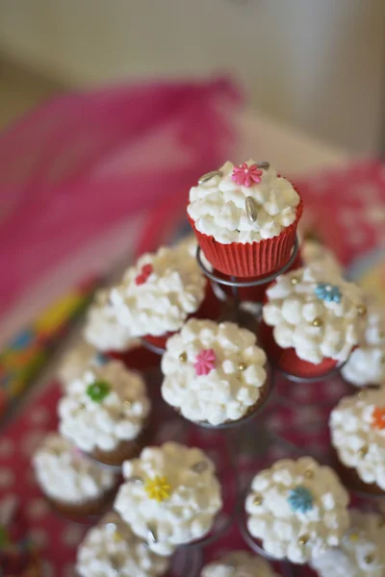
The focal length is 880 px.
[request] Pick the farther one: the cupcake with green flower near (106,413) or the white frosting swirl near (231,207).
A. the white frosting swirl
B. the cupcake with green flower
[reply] B
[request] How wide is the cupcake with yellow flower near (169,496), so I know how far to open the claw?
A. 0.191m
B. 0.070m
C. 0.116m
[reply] B
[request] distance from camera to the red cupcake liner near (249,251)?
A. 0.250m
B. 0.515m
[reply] B
